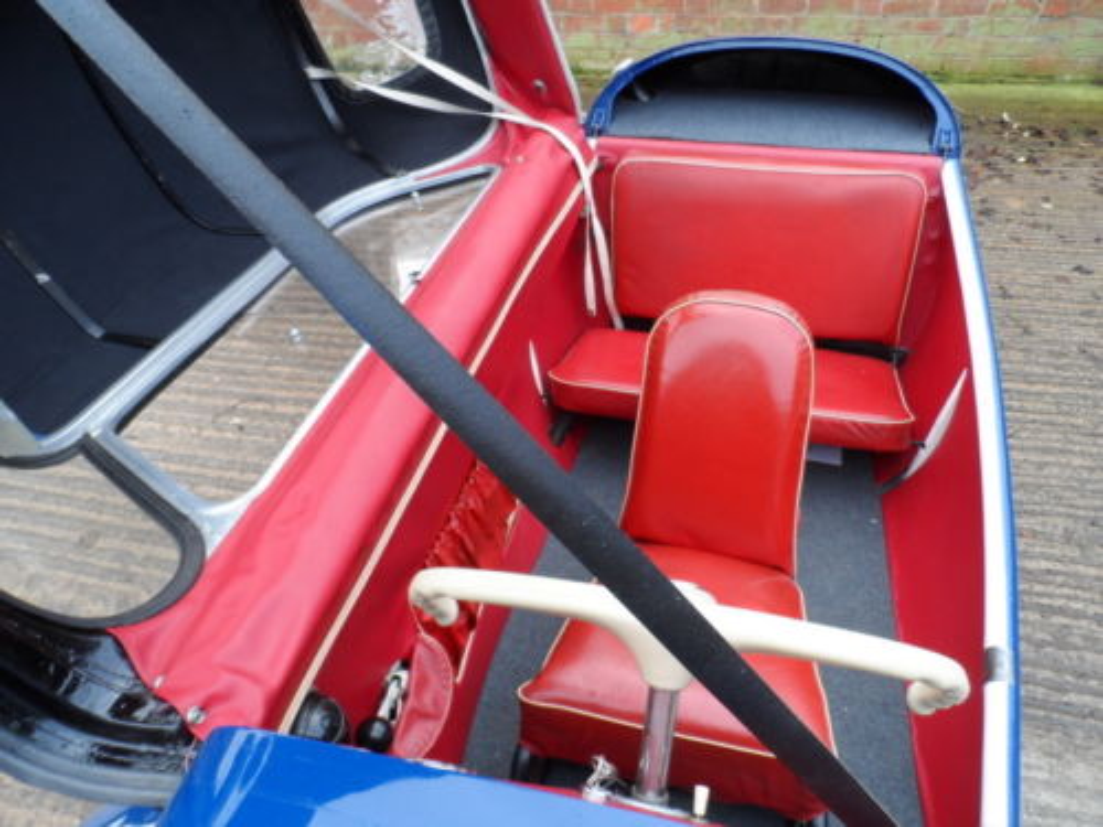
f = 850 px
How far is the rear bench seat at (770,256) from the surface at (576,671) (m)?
0.827
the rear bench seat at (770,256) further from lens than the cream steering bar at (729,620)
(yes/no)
Yes
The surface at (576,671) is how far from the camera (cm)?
101.2
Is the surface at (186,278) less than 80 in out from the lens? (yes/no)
Yes
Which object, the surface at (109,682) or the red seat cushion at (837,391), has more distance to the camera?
red seat cushion at (837,391)
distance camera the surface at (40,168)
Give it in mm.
1097
